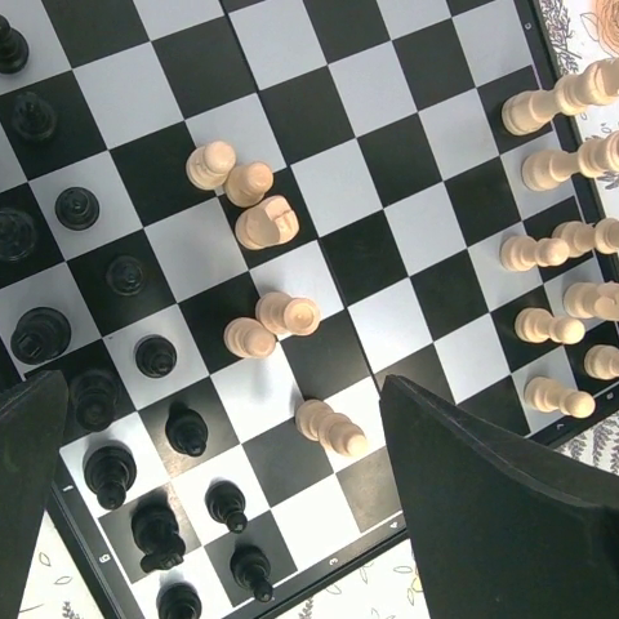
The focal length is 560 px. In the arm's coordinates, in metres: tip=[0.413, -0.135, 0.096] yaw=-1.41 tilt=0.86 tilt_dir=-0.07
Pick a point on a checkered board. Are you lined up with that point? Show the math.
Checkered board: pixel (350, 89)
Going straight down, the gripper lands at: (182, 356)
Gap right in the image: about 0.070 m
Gap up in the image: about 0.109 m
Image right, in the arm's axes = (cos(yaw), sin(yaw)) = (cos(-1.41), sin(-1.41)) = (0.160, -0.987)
Image up, in the arm's axes = (-sin(yaw), cos(yaw)) = (0.987, 0.160)
Move = gap right * image right + gap up * image up = 0.070 * (0.160, -0.987) + 0.109 * (0.987, 0.160) = (0.119, -0.052) m
Goal = tip + move = (0.413, -0.135) + (0.119, -0.052) = (0.532, -0.187) m
Length of the move = sqrt(0.119^2 + (-0.052)^2) = 0.130 m
Lined up (within 0.02 m)? 0.130 >= 0.02, so no
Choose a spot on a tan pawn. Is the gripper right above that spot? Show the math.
Tan pawn: pixel (248, 338)
Going straight down, the gripper lands at: (182, 356)
Gap right in the image: about 0.021 m
Gap up in the image: about 0.009 m
Image right, in the arm's axes = (cos(yaw), sin(yaw)) = (cos(-1.41), sin(-1.41)) = (0.160, -0.987)
Image up, in the arm's axes = (-sin(yaw), cos(yaw)) = (0.987, 0.160)
Move = gap right * image right + gap up * image up = 0.021 * (0.160, -0.987) + 0.009 * (0.987, 0.160) = (0.012, -0.019) m
Goal = tip + move = (0.413, -0.135) + (0.012, -0.019) = (0.425, -0.154) m
Length of the move = sqrt(0.012^2 + (-0.019)^2) = 0.022 m
Lined up (within 0.02 m)? 0.022 >= 0.02, so no
